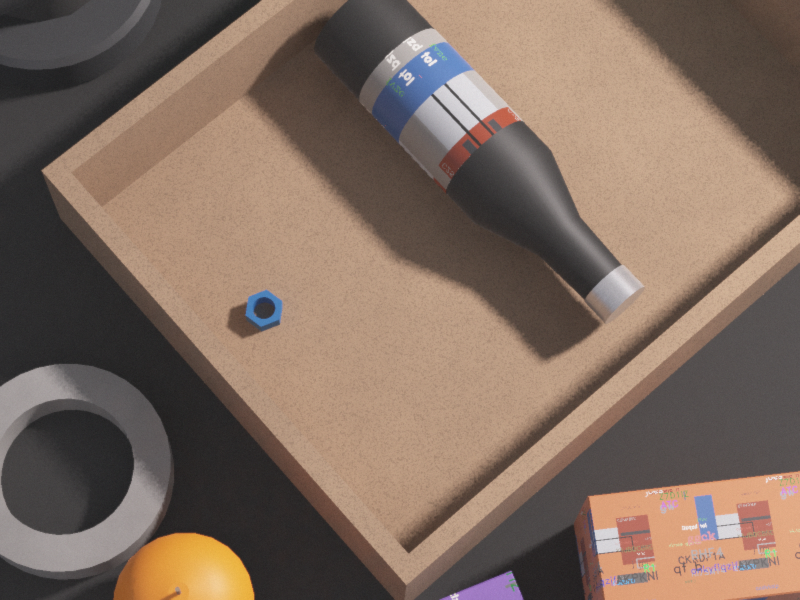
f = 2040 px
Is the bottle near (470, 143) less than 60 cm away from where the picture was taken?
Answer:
no
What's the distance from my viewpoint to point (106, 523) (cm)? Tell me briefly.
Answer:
The camera depth at point (106, 523) is 110.1 cm.
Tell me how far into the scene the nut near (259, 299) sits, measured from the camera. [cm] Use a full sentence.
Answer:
The nut near (259, 299) has a depth from the camera of 115.5 cm.
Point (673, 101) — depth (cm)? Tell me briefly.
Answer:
From the lens, point (673, 101) is about 120.6 cm away.
